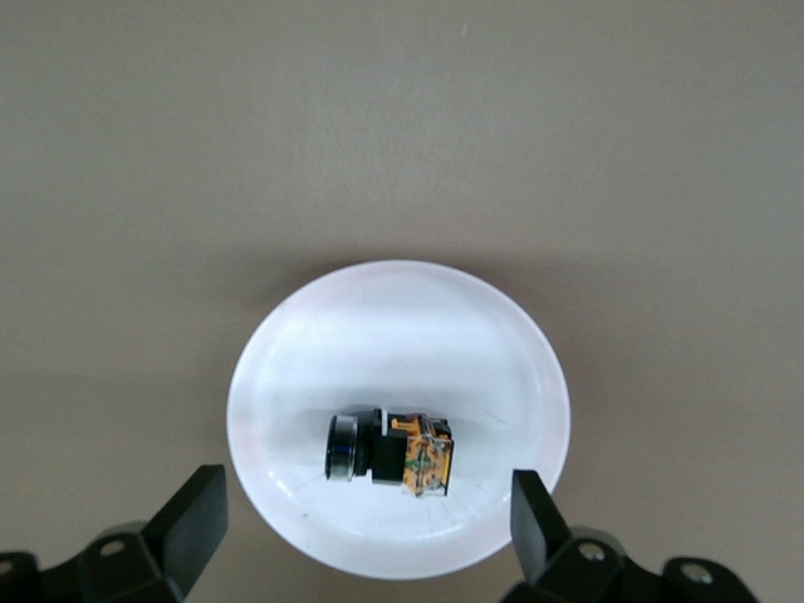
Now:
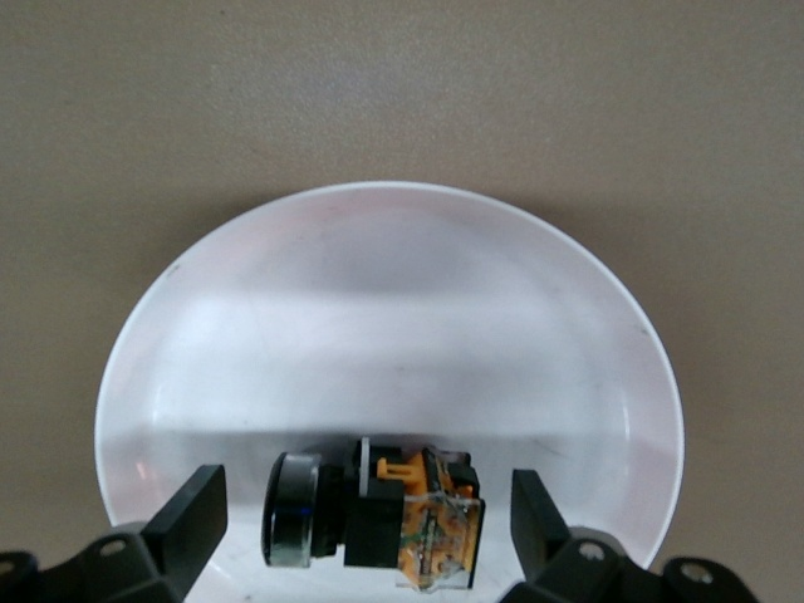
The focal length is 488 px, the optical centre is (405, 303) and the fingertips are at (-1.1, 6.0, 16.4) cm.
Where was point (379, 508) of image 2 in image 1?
[393, 443]
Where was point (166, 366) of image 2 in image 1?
[267, 362]
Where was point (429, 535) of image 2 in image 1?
[421, 461]
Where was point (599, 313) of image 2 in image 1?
[522, 335]
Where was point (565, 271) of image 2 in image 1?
[501, 310]
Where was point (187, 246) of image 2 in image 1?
[288, 294]
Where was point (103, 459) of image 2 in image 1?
[232, 416]
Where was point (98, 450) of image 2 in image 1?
[229, 411]
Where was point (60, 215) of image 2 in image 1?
[210, 269]
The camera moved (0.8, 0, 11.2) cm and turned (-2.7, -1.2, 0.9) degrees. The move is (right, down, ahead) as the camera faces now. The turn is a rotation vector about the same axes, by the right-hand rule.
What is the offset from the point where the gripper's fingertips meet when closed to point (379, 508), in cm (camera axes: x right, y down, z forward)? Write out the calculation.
Same point in image 1: (393, 443)
Lens distortion: small
With the camera's turn undone = (393, 443) rotated by (2.7, 1.2, -0.9) degrees = (405, 418)
Parallax in y = 418 - 508 = -90 px
Pixels from centre = 418 - 303 = 115 px
Depth = (focal length * move down - pixels from centre * move ahead) / parallax = (488 * 0 - 115 * 11.2) / (-90) = (0 - 1288) / (-90) = -1288 / (-90) = 14.3 cm
Right of the camera = (x - centre x) * depth / focal length = (379 - 405) * 14.3 / 488 = -0.8 cm
Down from the camera = (y - centre y) * depth / focal length = (508 - 303) * 14.3 / 488 = 6.0 cm
Offset = (right, down, depth) - fingertips = (-0.8, 6.0, 14.3) - (-1.1, 6.0, 16.4) = (0.3, 0.0, -2.1) cm
Between the fingers? yes
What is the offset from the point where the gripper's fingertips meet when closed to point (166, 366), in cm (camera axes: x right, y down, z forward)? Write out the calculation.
Same point in image 1: (267, 362)
Lens distortion: small
With the camera's turn undone = (267, 362) rotated by (2.7, 1.2, -0.9) degrees = (279, 341)
Parallax in x = 279 - 166 = 113 px
Pixels from centre = 279 - 405 = -126 px
Depth = (focal length * move right - pixels from centre * move ahead) / parallax = (488 * 0.8 - (-126) * 11.2) / 113 = (390.4 - (-1411.2)) / 113 = 1801.6 / 113 = 15.9 cm
Right of the camera = (x - centre x) * depth / focal length = (166 - 405) * 15.9 / 488 = -7.8 cm
Down from the camera = (y - centre y) * depth / focal length = (366 - 303) * 15.9 / 488 = 2.1 cm
Offset = (right, down, depth) - fingertips = (-7.8, 2.1, 15.9) - (-1.1, 6.0, 16.4) = (-6.7, -3.9, -0.5) cm
Between the fingers? no
